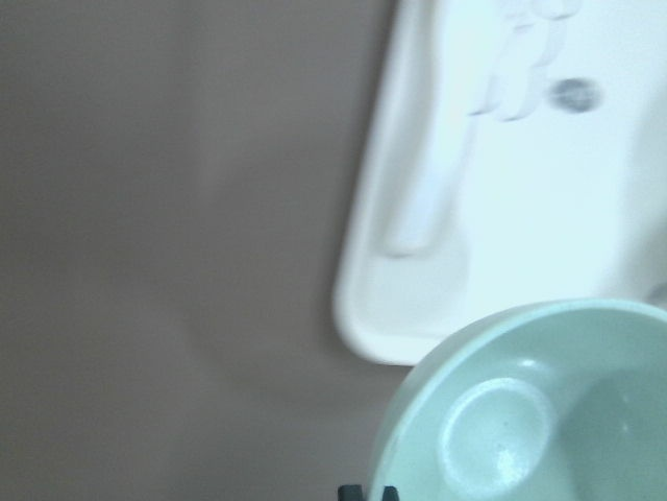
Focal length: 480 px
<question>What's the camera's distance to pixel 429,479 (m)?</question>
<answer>0.184 m, roughly.</answer>
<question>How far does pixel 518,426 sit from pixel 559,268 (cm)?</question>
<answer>The distance is about 11.0 cm.</answer>
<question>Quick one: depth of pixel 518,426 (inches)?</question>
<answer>It's roughly 7.6 in from the lens.</answer>
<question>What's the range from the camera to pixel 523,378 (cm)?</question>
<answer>I'd estimate 18.9 cm.</answer>
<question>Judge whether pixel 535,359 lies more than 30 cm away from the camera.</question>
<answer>no</answer>
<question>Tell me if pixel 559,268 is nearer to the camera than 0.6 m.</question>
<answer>yes</answer>
